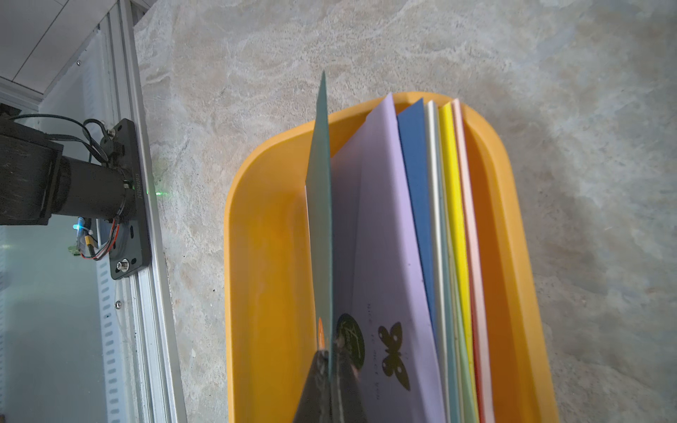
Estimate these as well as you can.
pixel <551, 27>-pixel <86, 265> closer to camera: pixel <551, 27>
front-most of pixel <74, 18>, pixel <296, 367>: pixel <296, 367>
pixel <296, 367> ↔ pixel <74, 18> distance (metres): 0.63
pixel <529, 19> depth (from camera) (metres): 0.16
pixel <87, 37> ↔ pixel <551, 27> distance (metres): 0.67
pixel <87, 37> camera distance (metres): 0.43
